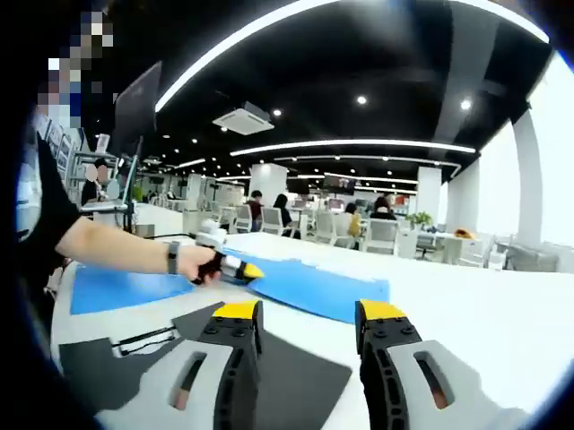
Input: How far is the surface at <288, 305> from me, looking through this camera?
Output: About 366 millimeters.
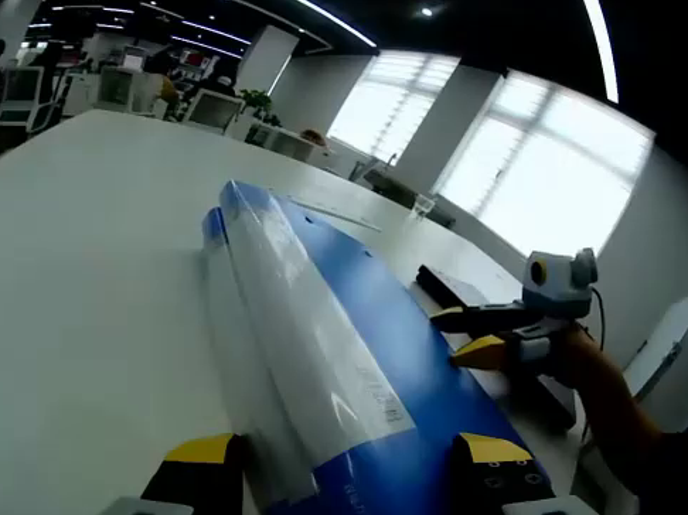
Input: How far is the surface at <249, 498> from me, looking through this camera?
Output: About 88 millimeters.
